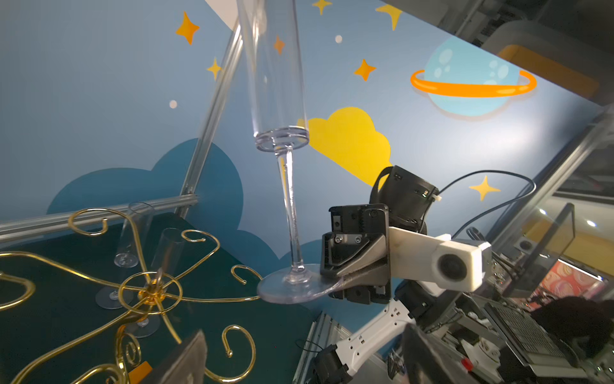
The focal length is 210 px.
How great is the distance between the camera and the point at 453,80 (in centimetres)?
61.9

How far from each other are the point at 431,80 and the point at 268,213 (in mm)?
672

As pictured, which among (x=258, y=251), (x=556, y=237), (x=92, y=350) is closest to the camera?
(x=92, y=350)

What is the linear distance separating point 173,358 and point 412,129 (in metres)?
0.767

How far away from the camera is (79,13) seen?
1.322ft

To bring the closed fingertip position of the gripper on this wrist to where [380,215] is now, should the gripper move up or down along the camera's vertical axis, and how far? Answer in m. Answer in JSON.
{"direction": "up", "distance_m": 0.049}

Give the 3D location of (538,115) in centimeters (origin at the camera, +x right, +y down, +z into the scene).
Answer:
(64.0, -25.0, 58.6)

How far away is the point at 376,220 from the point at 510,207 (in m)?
0.697

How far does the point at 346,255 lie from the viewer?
0.203 m

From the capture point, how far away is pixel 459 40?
599 mm

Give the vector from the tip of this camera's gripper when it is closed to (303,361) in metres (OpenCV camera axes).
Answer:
(0.005, 0.359, 0.548)

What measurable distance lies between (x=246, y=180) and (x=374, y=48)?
597mm

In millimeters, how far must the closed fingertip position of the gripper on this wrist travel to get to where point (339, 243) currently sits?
128

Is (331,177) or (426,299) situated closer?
(426,299)

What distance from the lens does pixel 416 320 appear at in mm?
502

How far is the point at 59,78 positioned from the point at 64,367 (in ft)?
1.659

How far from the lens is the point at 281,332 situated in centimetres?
68.5

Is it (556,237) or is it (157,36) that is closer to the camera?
(556,237)

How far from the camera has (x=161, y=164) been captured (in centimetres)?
74.4

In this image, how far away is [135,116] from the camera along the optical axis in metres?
0.584

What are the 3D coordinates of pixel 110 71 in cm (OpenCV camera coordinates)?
(-43.3, -30.0, 48.7)

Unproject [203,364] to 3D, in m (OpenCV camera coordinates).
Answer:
(-0.040, 0.057, 0.087)

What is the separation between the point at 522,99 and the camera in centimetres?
58.8

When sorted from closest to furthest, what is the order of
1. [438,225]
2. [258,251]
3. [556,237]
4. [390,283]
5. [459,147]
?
1. [390,283]
2. [556,237]
3. [459,147]
4. [438,225]
5. [258,251]

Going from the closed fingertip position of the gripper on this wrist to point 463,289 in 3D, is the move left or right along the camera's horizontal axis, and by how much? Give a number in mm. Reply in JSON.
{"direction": "right", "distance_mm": 129}

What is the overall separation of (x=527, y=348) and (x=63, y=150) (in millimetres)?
1235

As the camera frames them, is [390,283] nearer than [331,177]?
Yes
